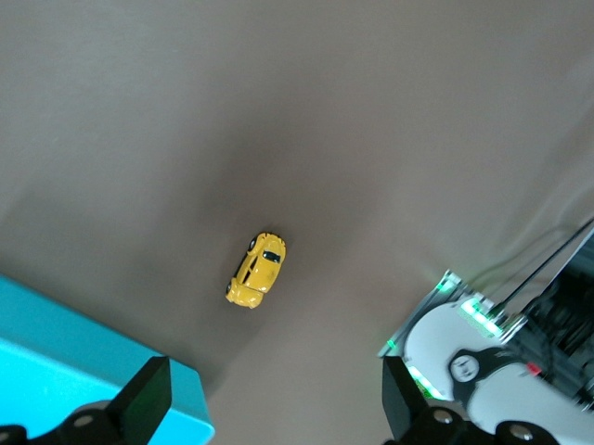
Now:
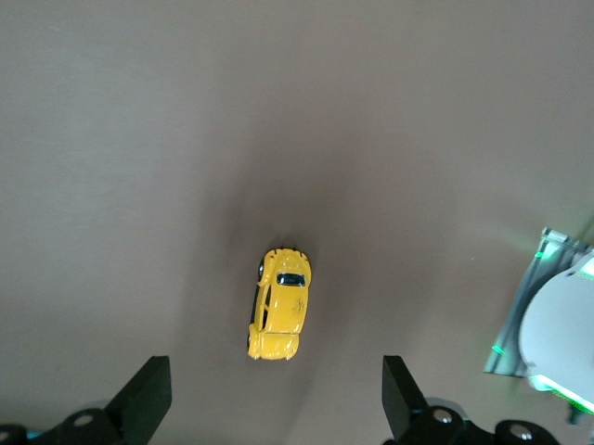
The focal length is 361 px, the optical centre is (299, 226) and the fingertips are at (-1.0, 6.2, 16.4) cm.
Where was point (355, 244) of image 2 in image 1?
[319, 244]
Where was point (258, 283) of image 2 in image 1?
[248, 252]
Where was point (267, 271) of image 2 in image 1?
[257, 246]
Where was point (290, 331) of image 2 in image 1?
[260, 290]
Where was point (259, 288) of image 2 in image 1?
[247, 256]
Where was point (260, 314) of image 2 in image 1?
[244, 273]
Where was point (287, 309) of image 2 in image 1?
[263, 275]
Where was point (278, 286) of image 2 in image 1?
[262, 259]
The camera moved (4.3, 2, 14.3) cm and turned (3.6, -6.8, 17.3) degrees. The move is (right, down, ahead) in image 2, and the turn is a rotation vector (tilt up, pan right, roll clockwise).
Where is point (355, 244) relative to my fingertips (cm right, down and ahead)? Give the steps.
In image 1: (319, 244)
Lens distortion: small
Corrected for the turn = (319, 244) rotated by (-3.6, 6.8, -17.3) degrees = (370, 254)
Disparity in x = 370 - 355 = 15 px
Pixels from centre = 370 - 299 = 71 px
Depth = (focal length * move right - pixels from centre * move ahead) / disparity = (361 * 4.3 - 71 * 14.3) / 15 = (1552.3 - 1015.3) / 15 = 537 / 15 = 35.8 cm
Right of the camera = (x - centre x) * depth / focal length = (355 - 299) * 35.8 / 361 = 5.6 cm
Down from the camera = (y - centre y) * depth / focal length = (244 - 226) * 35.8 / 361 = 1.8 cm
Offset = (right, down, depth) - fingertips = (5.6, 1.8, 35.8) - (-1.0, 6.2, 16.4) = (6.6, -4.4, 19.4) cm
If I closed now, would that point be between the fingertips? no
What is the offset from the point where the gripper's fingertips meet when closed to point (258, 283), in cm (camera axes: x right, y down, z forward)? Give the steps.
In image 1: (248, 252)
Lens distortion: small
Corrected for the turn = (248, 252) rotated by (-3.6, 6.8, -17.3) degrees = (304, 282)
Disparity in x = 304 - 258 = 46 px
Pixels from centre = 304 - 299 = 5 px
Depth = (focal length * move right - pixels from centre * move ahead) / disparity = (361 * 4.3 - 5 * 14.3) / 46 = (1552.3 - 71.5) / 46 = 1480.8 / 46 = 32.2 cm
Right of the camera = (x - centre x) * depth / focal length = (258 - 299) * 32.2 / 361 = -3.7 cm
Down from the camera = (y - centre y) * depth / focal length = (283 - 226) * 32.2 / 361 = 5.1 cm
Offset = (right, down, depth) - fingertips = (-3.7, 5.1, 32.2) - (-1.0, 6.2, 16.4) = (-2.7, -1.1, 15.8) cm
If I closed now, would that point be between the fingertips? no
